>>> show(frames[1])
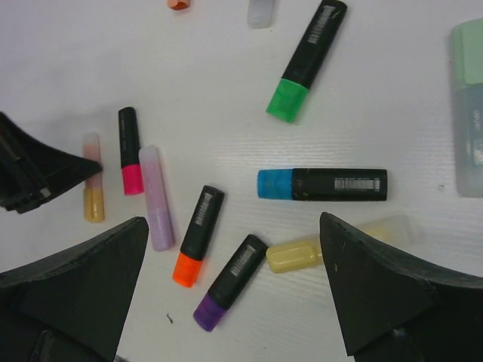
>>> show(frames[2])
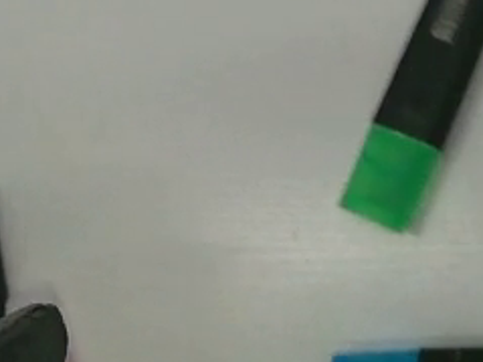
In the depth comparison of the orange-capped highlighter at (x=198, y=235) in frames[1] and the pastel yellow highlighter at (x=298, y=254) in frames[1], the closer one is the pastel yellow highlighter.
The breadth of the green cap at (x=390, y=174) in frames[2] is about 1.0 inches.
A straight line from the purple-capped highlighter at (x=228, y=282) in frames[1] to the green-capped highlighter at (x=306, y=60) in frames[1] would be 8.2 inches long.
